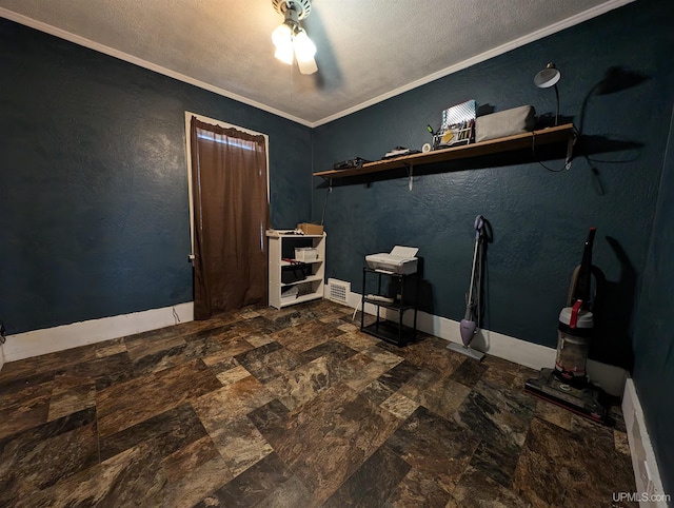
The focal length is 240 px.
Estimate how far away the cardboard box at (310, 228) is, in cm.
333.6
